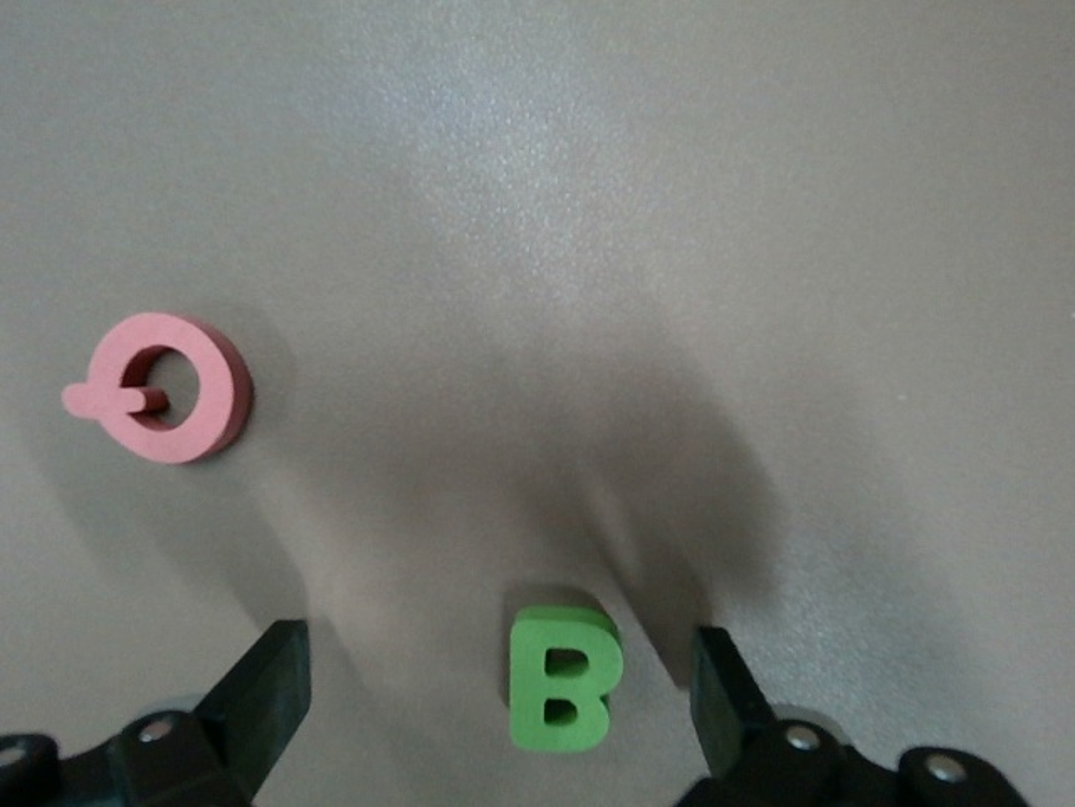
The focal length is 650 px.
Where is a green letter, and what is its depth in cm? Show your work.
Location: (565, 648)
Endpoints: (566, 607), (566, 750)
Apparent span = 750 - 607 = 143 px
Physical span ≈ 3.2 cm
Distance from the camera = focal length * physical span / apparent span = 650 * 3.2 / 143 = 14.5 cm
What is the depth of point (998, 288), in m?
0.134
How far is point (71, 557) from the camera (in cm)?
15.3
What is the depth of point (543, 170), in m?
0.136
